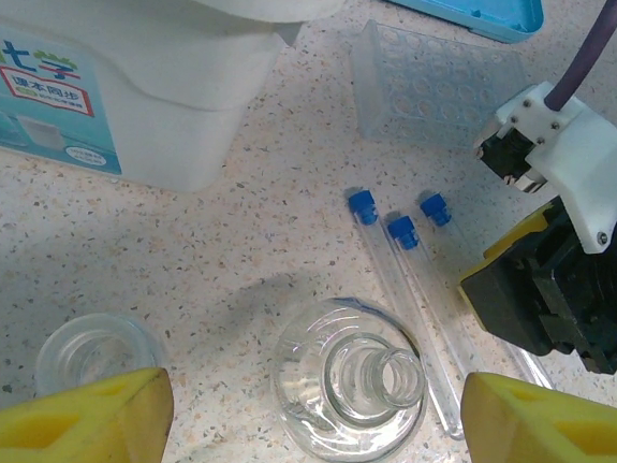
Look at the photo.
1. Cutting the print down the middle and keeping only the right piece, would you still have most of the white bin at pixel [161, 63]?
no
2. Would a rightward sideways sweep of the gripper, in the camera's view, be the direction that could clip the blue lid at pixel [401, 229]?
yes
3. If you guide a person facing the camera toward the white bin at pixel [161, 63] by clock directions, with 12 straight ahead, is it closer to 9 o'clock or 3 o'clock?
3 o'clock
